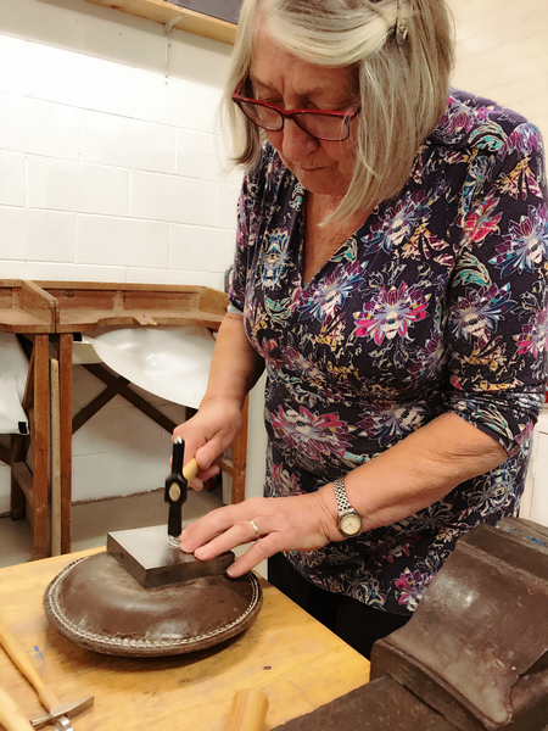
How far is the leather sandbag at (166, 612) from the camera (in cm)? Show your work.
Endpoints: (43, 595), (251, 624)
True size ≈ 26.7 cm
Size in the image = √((251 - 43)² + (624 - 595)²) = 210 px
Focal length ≈ 580 px
Depth = focal length · true size / size in the image = 580 · 26.7 / 210 = 73.7 cm
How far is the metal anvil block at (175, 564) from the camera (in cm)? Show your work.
Endpoints: (122, 566), (230, 551)
True size ≈ 15.0 cm
Size in the image = √((230 - 122)² + (566 - 551)²) = 109 px
Depth = focal length · true size / size in the image = 580 · 15.0 / 109 = 79.8 cm
